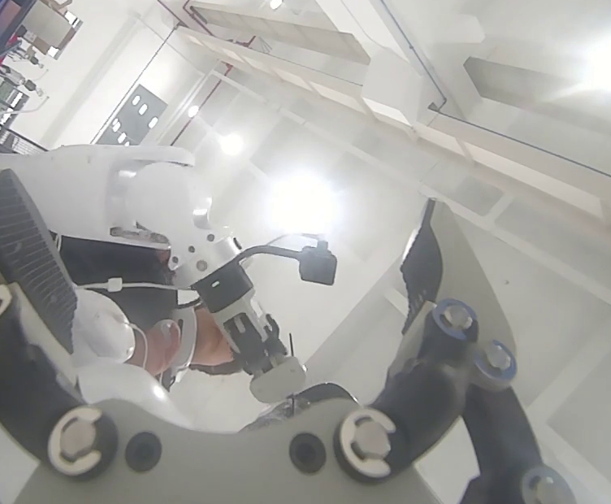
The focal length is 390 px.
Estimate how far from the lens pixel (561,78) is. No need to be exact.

Maybe 14 feet.

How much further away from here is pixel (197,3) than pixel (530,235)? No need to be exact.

Around 5 feet deeper.

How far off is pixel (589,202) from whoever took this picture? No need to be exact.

Roughly 15 feet from the viewpoint.

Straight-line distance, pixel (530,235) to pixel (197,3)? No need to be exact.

~22 feet

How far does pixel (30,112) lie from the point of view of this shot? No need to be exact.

Maybe 19 feet.

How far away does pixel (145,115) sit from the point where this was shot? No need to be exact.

The camera is 24 feet from pixel (145,115).

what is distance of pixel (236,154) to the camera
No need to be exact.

It's 23 feet away.

